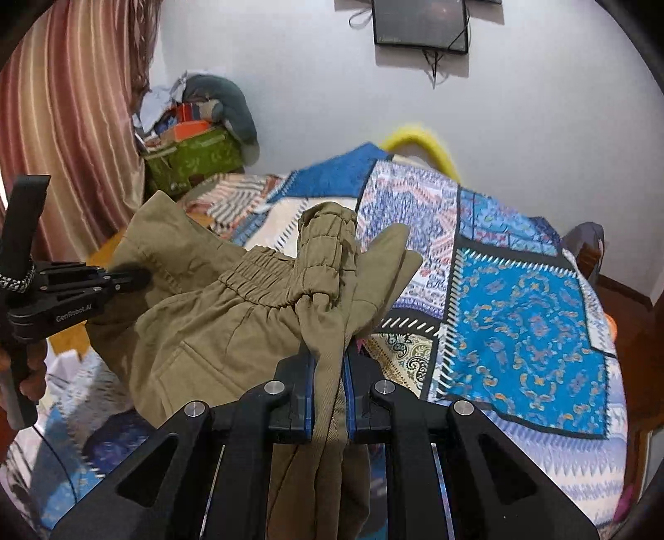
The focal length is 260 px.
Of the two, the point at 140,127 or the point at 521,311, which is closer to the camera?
the point at 521,311

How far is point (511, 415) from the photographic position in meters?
0.155

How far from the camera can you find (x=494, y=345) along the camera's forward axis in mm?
218

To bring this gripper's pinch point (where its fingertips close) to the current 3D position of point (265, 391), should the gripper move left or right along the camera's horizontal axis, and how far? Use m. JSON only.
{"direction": "left", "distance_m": 0.020}

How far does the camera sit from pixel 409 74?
82.6 cm

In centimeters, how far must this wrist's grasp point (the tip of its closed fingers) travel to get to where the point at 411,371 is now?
12.9

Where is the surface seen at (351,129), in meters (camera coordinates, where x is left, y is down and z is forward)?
(-0.135, -0.722, 1.116)

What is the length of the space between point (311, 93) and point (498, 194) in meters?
1.058

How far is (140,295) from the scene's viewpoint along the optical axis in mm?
186

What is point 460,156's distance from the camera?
98.5 cm

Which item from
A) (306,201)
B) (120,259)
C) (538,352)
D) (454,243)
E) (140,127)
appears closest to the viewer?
(120,259)

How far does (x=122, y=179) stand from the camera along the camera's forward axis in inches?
42.42

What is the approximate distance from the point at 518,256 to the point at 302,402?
0.405 meters

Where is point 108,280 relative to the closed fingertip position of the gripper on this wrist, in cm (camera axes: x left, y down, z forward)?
(16.7, -3.3, 1.5)

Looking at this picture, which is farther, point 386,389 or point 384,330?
point 384,330

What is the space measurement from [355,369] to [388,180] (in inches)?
16.48

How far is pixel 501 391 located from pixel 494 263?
216 millimetres

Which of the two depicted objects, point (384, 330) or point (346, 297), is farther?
point (384, 330)

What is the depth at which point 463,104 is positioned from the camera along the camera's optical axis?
81.5 cm

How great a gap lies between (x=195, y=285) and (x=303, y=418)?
0.669ft

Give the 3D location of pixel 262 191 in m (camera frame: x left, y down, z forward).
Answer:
(0.195, -0.265, 0.763)

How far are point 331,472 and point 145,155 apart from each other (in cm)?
167.8

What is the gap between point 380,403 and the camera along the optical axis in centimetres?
7.2

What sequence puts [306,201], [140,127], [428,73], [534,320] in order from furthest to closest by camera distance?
[140,127] → [428,73] → [306,201] → [534,320]

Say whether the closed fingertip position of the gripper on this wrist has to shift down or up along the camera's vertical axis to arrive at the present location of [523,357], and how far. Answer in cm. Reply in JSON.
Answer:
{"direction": "down", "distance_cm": 5.1}

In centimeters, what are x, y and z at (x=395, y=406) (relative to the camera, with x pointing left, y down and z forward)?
(-2.1, 3.9, 6.7)

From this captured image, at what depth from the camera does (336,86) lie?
987 mm
